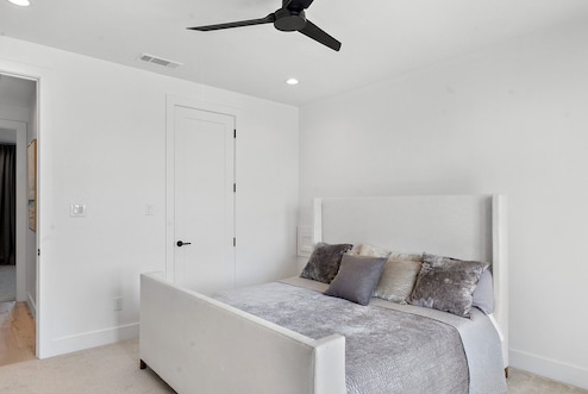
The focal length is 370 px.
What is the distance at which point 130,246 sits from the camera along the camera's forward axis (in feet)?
11.7

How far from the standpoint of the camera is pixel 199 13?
8.36 ft

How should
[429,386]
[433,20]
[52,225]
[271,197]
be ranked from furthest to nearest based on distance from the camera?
[271,197] → [52,225] → [433,20] → [429,386]

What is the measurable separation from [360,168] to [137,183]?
233 cm

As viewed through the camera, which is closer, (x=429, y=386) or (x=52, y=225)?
(x=429, y=386)

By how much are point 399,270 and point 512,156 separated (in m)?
1.28

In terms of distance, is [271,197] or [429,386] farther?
[271,197]

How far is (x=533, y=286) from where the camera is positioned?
9.42ft

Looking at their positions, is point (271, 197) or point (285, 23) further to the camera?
point (271, 197)

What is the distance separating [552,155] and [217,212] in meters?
3.19

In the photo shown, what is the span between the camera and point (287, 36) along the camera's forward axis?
114 inches

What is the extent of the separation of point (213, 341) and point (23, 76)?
2683 millimetres

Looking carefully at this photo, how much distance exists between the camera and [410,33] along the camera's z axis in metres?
2.85

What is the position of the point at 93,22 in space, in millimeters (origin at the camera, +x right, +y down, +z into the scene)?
(-1440, -1257, 2675)

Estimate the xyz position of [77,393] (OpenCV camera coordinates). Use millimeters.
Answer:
(-1463, 1329, 2544)

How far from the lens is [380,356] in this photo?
1.90 metres

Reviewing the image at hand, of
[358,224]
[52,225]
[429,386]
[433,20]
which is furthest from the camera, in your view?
[358,224]

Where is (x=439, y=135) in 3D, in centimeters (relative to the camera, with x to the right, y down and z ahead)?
(135, -58, 347)

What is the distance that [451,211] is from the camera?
3.09m

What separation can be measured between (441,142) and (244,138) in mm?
2205

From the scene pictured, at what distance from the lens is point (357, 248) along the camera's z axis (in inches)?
138

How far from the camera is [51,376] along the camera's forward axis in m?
2.78

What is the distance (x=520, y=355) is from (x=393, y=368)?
1688mm
